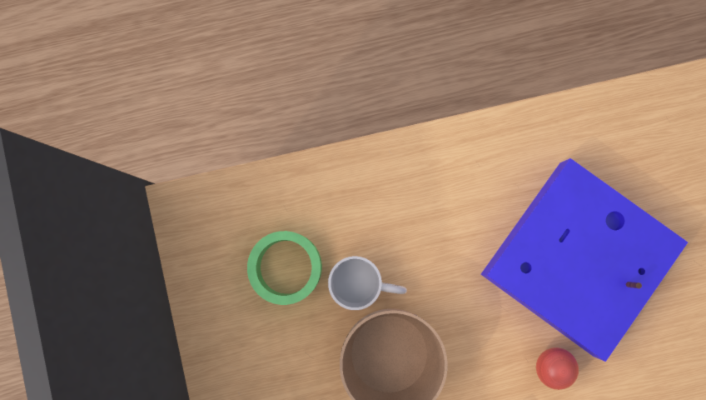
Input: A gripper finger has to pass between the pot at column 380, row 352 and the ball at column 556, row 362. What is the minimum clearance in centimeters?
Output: 13.7
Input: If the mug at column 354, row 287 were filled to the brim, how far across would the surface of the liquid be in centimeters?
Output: 6.5
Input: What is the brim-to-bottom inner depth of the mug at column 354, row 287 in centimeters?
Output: 6.2
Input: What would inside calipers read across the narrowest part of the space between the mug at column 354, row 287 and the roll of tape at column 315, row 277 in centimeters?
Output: 1.3
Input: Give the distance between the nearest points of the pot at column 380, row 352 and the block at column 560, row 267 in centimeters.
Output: 10.5
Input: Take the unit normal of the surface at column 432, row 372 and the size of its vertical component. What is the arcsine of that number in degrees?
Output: 10
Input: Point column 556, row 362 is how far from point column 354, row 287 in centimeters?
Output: 29.3
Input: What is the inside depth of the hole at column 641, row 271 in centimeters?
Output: 1.4
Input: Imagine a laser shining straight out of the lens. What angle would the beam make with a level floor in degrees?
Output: 86
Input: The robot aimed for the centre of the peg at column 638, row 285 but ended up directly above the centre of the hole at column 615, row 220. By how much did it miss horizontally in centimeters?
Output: 8.8
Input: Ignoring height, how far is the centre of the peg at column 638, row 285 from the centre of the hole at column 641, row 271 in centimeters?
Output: 2.6
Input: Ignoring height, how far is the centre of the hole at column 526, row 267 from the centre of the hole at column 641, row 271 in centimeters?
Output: 15.8
